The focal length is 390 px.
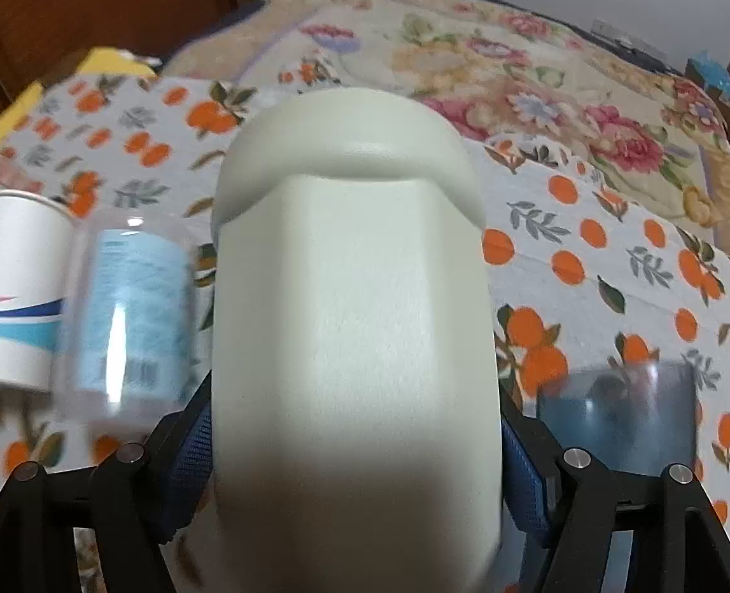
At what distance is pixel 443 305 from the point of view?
80 millimetres

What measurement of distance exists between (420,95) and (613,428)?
69.3cm

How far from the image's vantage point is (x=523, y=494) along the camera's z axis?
0.248 ft

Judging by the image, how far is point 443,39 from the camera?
76.7 cm

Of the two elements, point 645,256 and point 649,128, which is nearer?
point 645,256

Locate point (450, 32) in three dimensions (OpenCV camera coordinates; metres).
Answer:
(0.216, -0.644, 0.786)

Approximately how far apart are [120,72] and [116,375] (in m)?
0.535

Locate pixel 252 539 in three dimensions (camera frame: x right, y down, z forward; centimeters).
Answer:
(-2.4, 5.4, 7.2)

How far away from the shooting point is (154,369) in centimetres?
11.8

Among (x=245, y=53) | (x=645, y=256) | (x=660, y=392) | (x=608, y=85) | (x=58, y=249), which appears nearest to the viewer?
(x=660, y=392)

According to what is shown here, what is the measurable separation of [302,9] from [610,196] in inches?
36.28

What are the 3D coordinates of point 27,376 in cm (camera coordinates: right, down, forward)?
(-14.6, 3.8, 12.0)

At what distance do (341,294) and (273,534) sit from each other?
53 millimetres

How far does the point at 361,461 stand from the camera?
7.0 cm

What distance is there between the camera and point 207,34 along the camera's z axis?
720 mm

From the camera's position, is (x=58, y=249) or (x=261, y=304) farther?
(x=58, y=249)

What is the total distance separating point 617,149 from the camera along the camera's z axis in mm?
634

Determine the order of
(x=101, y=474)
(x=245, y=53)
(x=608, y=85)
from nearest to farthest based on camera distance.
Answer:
(x=101, y=474)
(x=245, y=53)
(x=608, y=85)

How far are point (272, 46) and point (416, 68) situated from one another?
303mm

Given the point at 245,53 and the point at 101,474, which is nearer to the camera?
the point at 101,474

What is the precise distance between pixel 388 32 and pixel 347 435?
943 millimetres

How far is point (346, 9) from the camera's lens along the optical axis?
0.792 metres

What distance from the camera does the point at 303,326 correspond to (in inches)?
2.98
